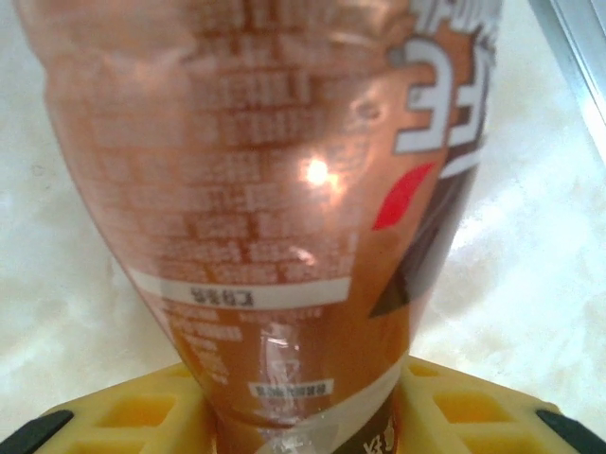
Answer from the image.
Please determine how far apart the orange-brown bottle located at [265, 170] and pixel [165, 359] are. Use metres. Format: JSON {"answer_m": 0.071}
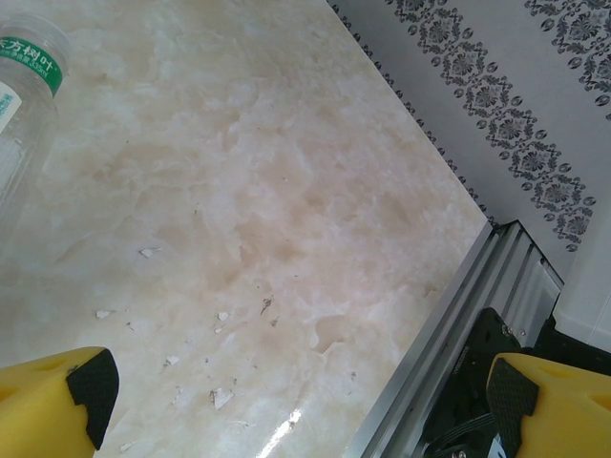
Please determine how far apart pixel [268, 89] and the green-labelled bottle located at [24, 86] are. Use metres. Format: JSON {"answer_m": 0.240}
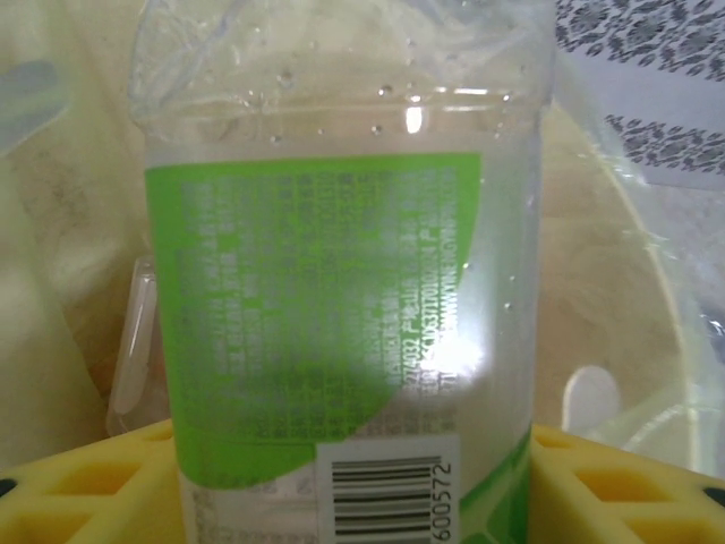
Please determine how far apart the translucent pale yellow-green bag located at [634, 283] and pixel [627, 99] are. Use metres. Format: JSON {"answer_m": 0.410}
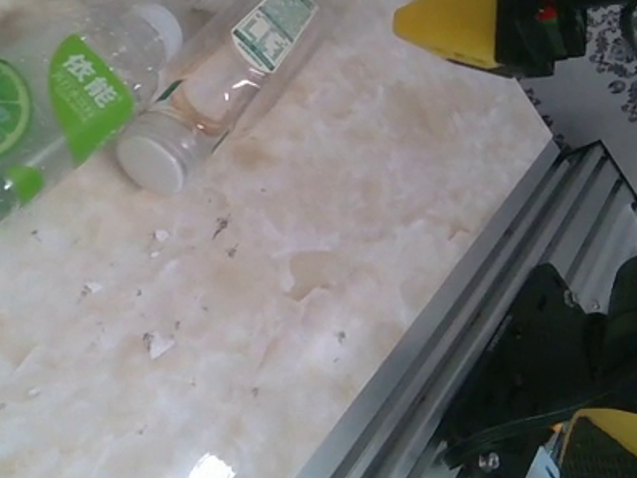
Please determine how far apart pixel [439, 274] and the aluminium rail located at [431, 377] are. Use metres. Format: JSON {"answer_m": 0.075}
